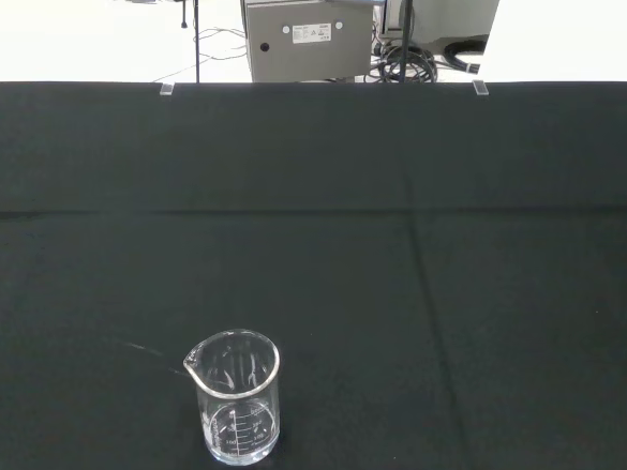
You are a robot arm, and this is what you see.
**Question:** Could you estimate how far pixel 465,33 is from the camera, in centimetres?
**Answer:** 276.4 centimetres

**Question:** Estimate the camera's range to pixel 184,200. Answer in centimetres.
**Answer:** 81.6 centimetres

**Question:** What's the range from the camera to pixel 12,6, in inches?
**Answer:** 111.0 inches

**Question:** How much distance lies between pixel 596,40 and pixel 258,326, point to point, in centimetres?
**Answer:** 112.9 centimetres

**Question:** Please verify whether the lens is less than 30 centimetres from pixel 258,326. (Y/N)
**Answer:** N

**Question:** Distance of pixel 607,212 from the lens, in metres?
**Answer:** 0.812 metres

